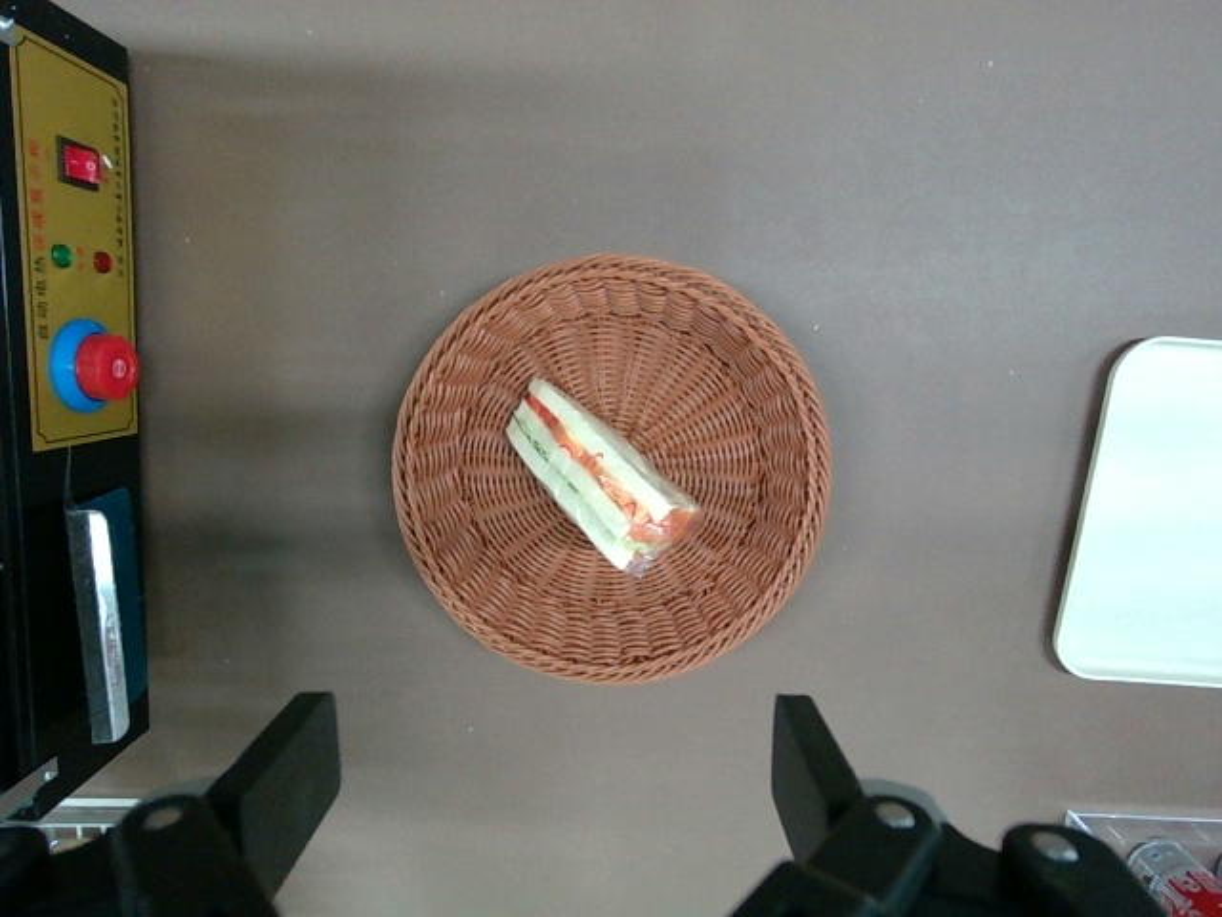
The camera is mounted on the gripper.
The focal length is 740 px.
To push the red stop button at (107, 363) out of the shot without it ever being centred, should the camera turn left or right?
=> Right.
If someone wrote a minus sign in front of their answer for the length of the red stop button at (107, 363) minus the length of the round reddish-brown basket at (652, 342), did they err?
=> No.
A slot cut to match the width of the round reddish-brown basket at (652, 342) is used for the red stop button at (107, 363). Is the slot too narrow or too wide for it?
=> Too wide.
